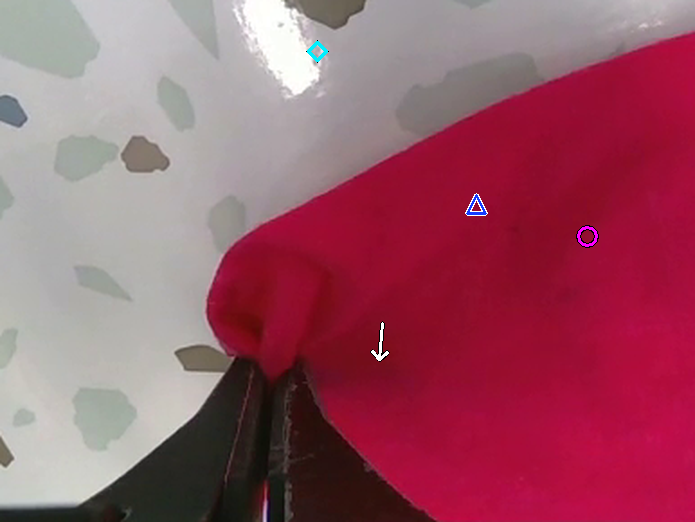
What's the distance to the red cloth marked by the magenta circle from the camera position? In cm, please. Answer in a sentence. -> From the lens, the red cloth marked by the magenta circle is about 13.5 centimeters away.
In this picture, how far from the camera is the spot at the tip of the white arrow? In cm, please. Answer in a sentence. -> From where the picture was taken, the spot at the tip of the white arrow is about 15.0 centimeters away.
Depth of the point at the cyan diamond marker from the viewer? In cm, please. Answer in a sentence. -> The range from the camera to the point at the cyan diamond marker is 13.7 centimeters.
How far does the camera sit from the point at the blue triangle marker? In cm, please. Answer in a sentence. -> Looking through the camera, the point at the blue triangle marker is about 13.6 centimeters away.
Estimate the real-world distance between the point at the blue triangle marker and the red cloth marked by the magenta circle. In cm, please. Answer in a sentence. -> The point at the blue triangle marker and the red cloth marked by the magenta circle sit about 2.2 centimeters from each other.
